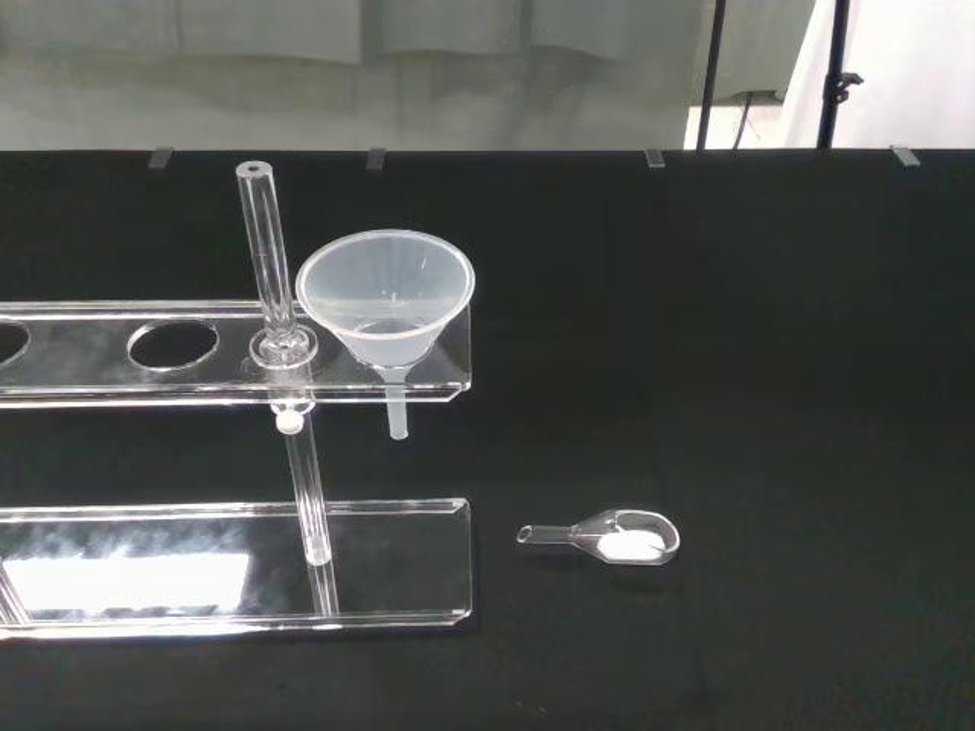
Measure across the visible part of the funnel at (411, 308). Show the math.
Physical size ≈ 7.4 cm
Endpoints: (350, 351), (471, 267)
Size in pixels = √((471 - 350)² + (351 - 267)²) = 147 px
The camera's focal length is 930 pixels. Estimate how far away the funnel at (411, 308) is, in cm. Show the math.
Depth = focal length × physical size / size in pixels = 930 × 7.4 / 147 = 46.8 cm
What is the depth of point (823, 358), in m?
0.78
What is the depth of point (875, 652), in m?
0.57
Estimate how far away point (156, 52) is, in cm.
116.2
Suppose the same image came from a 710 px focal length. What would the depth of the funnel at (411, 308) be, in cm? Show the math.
Depth = focal length × physical size / size in pixels = 710 × 7.4 / 147 = 35.7 cm
